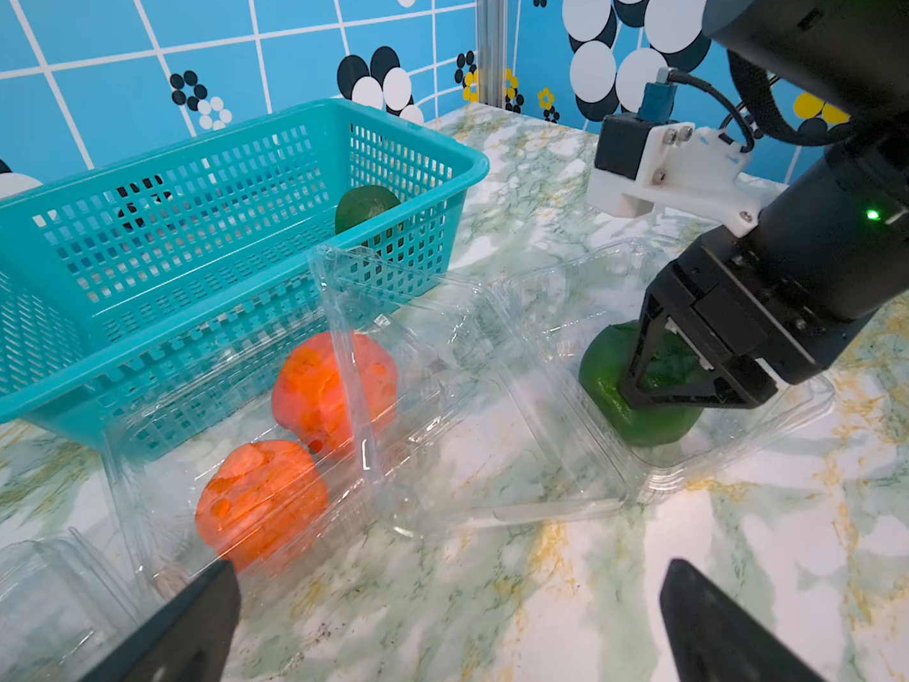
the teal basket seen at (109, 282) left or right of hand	left
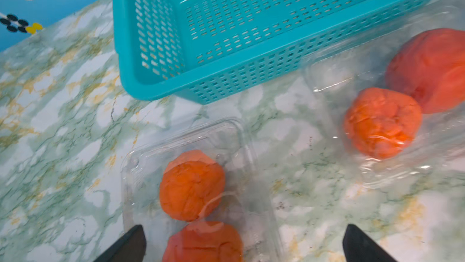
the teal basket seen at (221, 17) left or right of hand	left
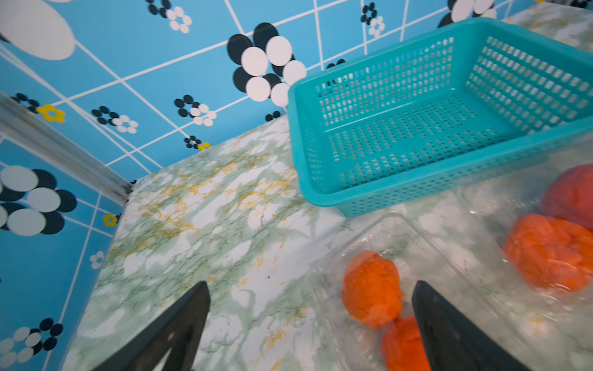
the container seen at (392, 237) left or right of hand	right
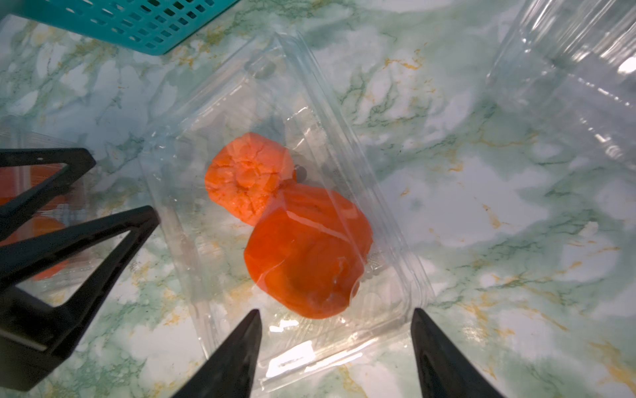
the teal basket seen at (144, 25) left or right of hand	left
